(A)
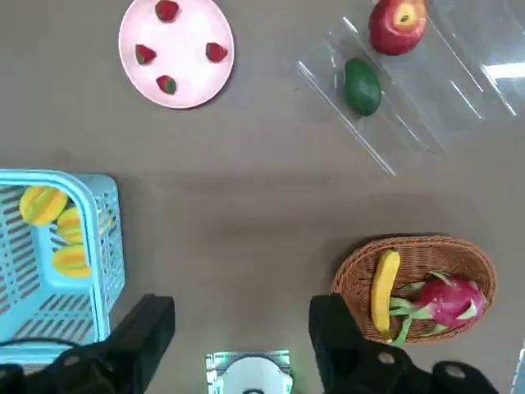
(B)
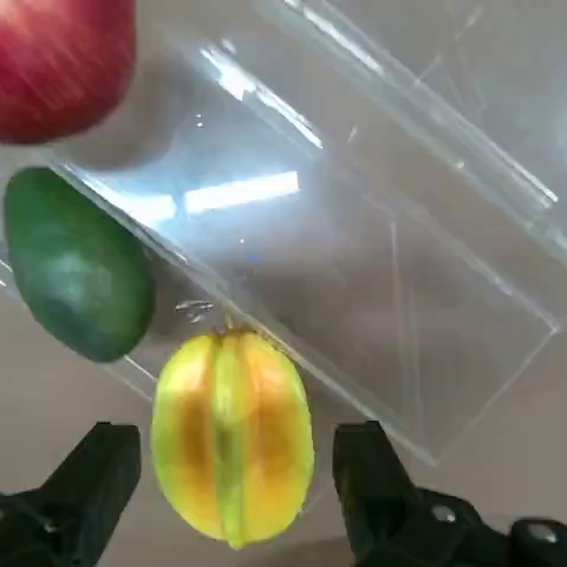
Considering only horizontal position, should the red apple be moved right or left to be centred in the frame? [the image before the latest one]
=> left
